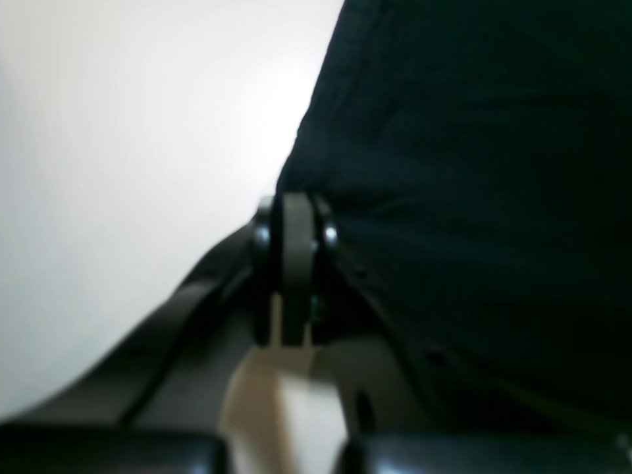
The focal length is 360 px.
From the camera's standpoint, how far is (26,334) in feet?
0.490

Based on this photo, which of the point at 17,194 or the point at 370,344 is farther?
the point at 17,194

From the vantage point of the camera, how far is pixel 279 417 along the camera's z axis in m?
0.151

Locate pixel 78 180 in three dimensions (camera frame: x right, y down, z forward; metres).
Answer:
(-0.117, -0.028, 0.166)

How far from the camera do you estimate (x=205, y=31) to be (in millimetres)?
191

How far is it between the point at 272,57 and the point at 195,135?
0.061 meters

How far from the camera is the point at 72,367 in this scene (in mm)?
147

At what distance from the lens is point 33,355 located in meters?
0.147

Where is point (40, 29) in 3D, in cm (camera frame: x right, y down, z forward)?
(-15.3, -11.5, 18.4)

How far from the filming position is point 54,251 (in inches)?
6.24

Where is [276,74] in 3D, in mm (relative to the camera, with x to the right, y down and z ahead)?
(-22, -86, 189)

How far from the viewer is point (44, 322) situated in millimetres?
151

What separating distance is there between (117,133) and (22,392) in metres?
0.127

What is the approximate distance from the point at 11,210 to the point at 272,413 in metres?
0.157

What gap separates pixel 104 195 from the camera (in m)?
0.166

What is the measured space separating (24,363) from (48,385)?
0.051 feet

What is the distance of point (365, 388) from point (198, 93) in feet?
0.546

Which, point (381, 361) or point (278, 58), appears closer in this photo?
point (381, 361)

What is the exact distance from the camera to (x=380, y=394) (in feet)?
0.231

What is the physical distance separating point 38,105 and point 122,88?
0.145 ft
